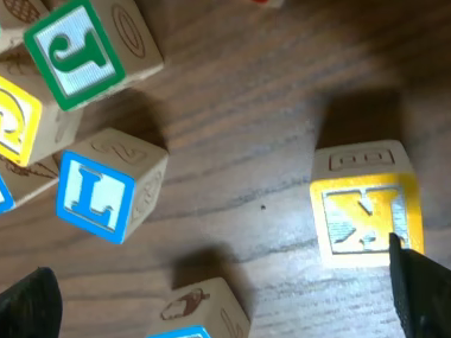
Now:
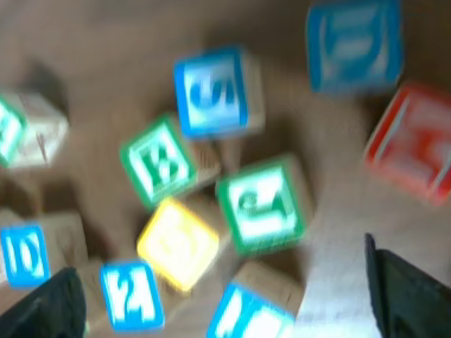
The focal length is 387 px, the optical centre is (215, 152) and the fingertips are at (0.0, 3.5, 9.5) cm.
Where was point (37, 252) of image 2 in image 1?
out of view
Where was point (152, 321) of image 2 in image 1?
[3, 202]
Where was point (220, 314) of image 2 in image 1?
[63, 185]
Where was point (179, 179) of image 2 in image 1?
out of view
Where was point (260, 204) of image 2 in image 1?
[73, 49]
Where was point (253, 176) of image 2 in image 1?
[58, 15]
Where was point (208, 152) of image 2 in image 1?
[26, 2]
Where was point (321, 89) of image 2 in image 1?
out of view
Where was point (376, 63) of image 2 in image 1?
out of view
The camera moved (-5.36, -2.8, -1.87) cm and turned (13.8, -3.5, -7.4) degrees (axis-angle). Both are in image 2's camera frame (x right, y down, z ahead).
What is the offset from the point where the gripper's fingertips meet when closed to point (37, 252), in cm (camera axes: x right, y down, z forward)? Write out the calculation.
In image 1: out of view, so can't triangulate
Estimated depth: about 19.5 cm
Right of the camera = (x - centre x) * depth / focal length = (37 - 215) * 19.5 / 387 = -9.0 cm
Down from the camera = (y - centre y) * depth / focal length = (252 - 152) * 19.5 / 387 = 5.0 cm
From the fingertips = (right, down, depth) - fingertips = (-9.0, 5.0, 19.5) - (0.0, 3.5, 9.5) = (-9.0, 1.5, 10.0) cm
Between the fingers? no
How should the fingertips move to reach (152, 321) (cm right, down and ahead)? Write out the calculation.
In image 1: (3, 202)
Lens distortion: small
With the camera's turn undone = (3, 202) rotated by (-13.8, 3.5, 7.4) degrees = (12, 270)
Shift in x = 12 - 152 = -140 px
Pixels from centre = 12 - 215 = -203 px
Depth = (focal length * move right - pixels from centre * move ahead) / shift = (387 * (-5.36) - (-203) * (-1.87)) / (-140) = (-2074.32 - 379.61) / (-140) = -2453.93 / (-140) = 17.5 cm
Right of the camera = (x - centre x) * depth / focal length = (152 - 215) * 17.5 / 387 = -2.8 cm
Down from the camera = (y - centre y) * depth / focal length = (321 - 152) * 17.5 / 387 = 7.6 cm
From the fingertips = (right, down, depth) - fingertips = (-2.8, 7.6, 17.5) - (0.0, 3.5, 9.5) = (-2.8, 4.1, 8.0) cm
Between the fingers? no
